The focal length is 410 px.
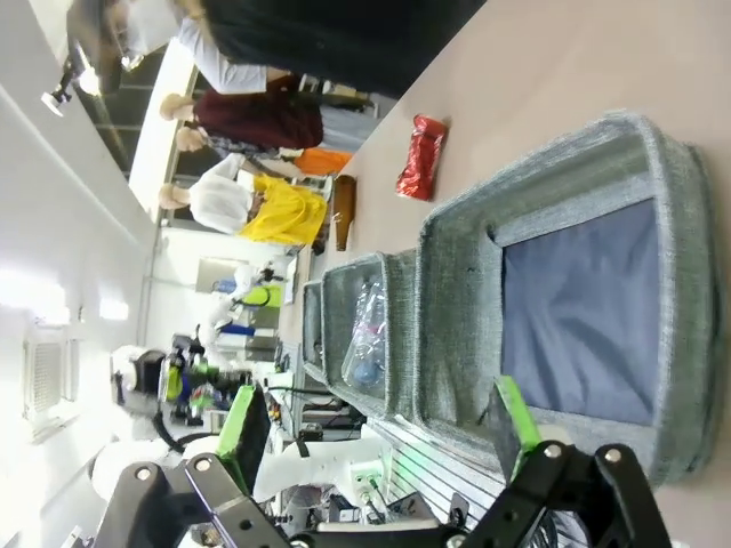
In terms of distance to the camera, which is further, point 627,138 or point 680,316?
point 627,138

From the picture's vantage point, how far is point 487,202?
35.7 cm

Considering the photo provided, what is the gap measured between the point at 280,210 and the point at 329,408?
1.328 meters

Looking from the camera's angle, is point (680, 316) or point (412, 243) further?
point (412, 243)

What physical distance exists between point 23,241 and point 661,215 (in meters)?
3.003

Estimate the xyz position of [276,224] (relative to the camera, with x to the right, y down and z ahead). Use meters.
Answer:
(-0.596, -0.397, 2.702)

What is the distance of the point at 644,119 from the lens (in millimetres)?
171

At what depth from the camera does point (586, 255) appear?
0.306 m

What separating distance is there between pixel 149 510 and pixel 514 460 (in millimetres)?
97

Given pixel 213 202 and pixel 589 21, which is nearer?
pixel 589 21

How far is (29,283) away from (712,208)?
10.224 ft

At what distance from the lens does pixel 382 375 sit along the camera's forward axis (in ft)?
2.198

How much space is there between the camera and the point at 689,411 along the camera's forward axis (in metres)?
0.164

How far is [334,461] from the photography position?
978 millimetres

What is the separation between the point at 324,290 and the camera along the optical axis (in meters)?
0.759

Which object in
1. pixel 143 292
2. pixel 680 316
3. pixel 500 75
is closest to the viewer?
pixel 680 316

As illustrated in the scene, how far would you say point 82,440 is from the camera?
2.752m

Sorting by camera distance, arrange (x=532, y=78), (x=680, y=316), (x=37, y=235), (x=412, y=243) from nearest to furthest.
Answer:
(x=680, y=316)
(x=532, y=78)
(x=412, y=243)
(x=37, y=235)

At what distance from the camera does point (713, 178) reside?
19.6 centimetres

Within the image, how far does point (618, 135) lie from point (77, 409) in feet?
12.500

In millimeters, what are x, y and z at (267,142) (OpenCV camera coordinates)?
(-583, -841, 2309)

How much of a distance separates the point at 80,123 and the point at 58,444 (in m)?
2.549

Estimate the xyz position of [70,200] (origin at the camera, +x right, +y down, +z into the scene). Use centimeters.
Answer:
(-238.3, -67.0, 267.6)
